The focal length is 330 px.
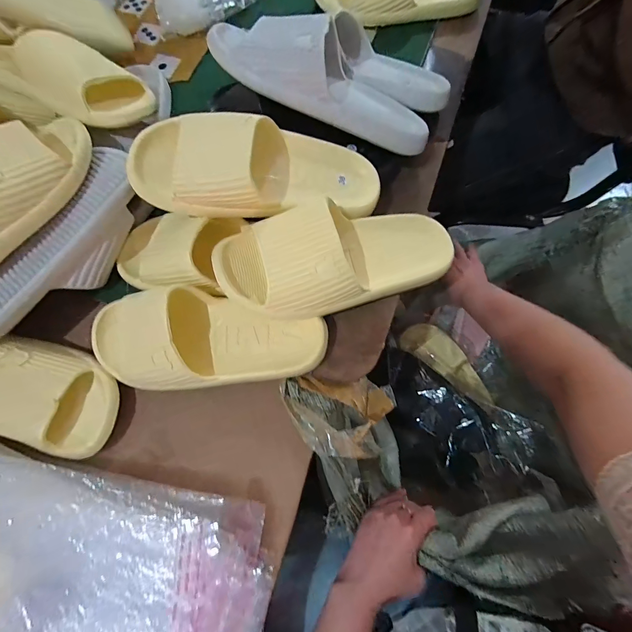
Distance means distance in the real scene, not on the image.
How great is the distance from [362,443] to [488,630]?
252 millimetres

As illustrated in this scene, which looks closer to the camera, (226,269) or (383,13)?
(226,269)

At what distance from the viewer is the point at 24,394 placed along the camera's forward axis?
33.3 cm

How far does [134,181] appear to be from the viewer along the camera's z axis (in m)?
0.32

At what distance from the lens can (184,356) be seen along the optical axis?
35.0 centimetres

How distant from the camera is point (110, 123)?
370mm

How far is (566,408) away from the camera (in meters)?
0.34

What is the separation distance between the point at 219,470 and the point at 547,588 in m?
0.40

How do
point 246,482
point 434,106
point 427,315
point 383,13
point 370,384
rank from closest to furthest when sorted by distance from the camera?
point 246,482
point 370,384
point 434,106
point 383,13
point 427,315

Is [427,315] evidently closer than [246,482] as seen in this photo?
No

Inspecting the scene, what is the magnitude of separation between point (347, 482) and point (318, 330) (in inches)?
7.56

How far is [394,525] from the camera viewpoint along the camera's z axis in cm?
39.0

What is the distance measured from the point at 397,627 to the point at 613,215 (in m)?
0.61

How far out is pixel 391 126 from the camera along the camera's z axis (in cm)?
40.1

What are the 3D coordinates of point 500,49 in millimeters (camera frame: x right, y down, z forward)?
(346, -501, 622)

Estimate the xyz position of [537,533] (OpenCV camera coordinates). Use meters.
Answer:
(0.249, 0.245, 0.372)

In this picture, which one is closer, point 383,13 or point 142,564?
point 142,564

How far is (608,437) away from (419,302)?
0.33m

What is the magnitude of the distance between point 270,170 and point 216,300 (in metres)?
0.14

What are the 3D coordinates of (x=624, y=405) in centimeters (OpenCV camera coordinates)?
(28.1, 8.1, 30.2)

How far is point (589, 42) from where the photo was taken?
507mm

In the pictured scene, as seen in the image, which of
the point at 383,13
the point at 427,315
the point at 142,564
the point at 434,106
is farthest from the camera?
the point at 427,315

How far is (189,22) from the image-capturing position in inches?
20.10
